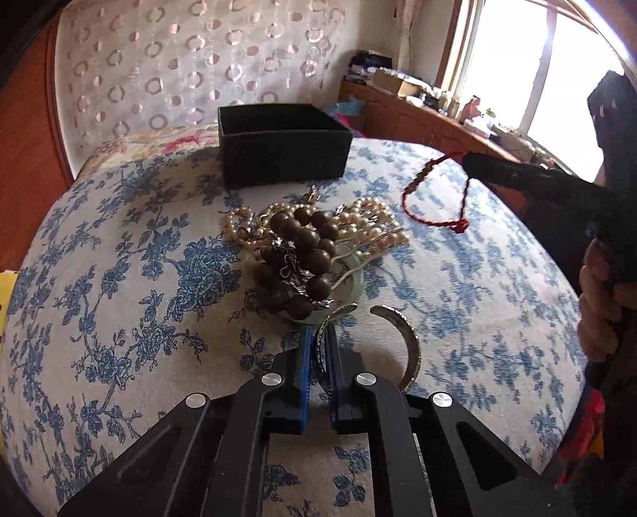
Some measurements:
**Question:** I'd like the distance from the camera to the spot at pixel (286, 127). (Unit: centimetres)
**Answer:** 29.3

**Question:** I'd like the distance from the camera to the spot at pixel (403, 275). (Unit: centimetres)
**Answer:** 17.7

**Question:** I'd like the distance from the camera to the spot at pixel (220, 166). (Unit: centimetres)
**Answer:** 24.4

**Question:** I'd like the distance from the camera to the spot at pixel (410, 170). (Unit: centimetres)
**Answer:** 31.1

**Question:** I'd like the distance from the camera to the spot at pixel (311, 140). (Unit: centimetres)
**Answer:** 20.5

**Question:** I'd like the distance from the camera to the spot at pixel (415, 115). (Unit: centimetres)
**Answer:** 126.9

